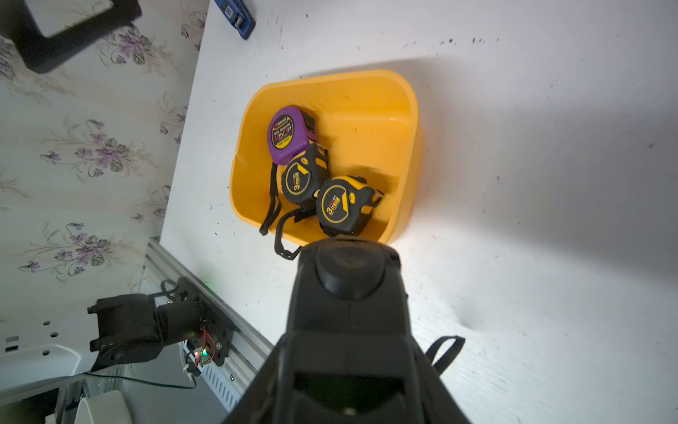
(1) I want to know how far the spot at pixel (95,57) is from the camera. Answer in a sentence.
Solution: The distance between the lens and the spot at pixel (95,57) is 18.8 inches.
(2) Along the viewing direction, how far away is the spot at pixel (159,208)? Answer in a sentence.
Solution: In this image, the depth of the spot at pixel (159,208) is roughly 24.4 inches.
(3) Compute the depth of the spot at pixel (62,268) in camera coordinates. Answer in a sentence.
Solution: The distance between the lens and the spot at pixel (62,268) is 19.8 inches.
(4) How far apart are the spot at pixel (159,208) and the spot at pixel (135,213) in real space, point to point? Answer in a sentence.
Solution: Taking depth into account, the spot at pixel (159,208) and the spot at pixel (135,213) are 1.9 inches apart.
